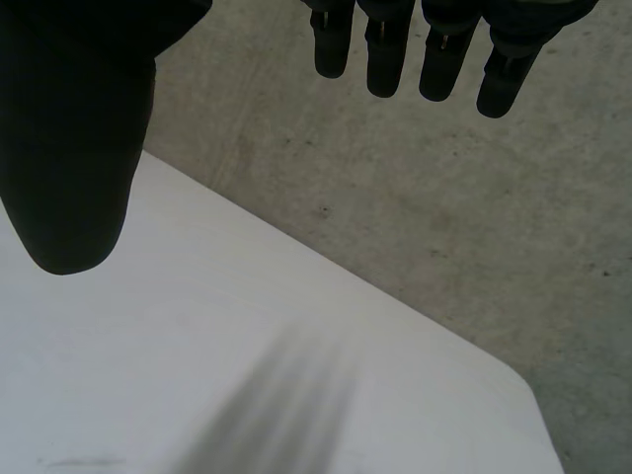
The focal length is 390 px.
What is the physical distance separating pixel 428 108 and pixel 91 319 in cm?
53.4

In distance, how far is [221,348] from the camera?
0.384 meters

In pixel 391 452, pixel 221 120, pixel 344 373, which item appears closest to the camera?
pixel 391 452

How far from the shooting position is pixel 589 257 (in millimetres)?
592

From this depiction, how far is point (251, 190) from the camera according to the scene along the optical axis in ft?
2.393

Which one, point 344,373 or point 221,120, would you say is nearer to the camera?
point 344,373

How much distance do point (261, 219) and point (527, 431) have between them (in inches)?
20.77

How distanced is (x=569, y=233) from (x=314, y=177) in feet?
1.358

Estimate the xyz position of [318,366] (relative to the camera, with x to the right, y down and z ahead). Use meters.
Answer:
(0.007, 0.146, 0.427)

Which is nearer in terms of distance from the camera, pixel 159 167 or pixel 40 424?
pixel 40 424

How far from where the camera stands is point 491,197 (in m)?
0.611

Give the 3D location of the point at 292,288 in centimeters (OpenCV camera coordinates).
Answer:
(-2.8, 7.8, 55.4)

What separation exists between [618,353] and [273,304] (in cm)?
55.9

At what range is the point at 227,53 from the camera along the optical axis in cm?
68.0

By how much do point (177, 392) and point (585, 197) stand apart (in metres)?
0.606

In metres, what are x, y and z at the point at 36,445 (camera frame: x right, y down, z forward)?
(-0.171, 0.131, 0.238)

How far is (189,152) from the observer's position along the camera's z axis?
74.8 centimetres

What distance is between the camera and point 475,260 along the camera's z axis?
25.29 inches

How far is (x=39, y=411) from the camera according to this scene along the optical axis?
25.7cm

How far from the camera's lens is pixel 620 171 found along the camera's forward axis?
0.553m

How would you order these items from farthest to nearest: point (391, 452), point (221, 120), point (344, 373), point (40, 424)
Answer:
1. point (221, 120)
2. point (344, 373)
3. point (391, 452)
4. point (40, 424)

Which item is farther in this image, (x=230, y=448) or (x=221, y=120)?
(x=221, y=120)

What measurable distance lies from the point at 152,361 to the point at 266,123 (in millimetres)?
473
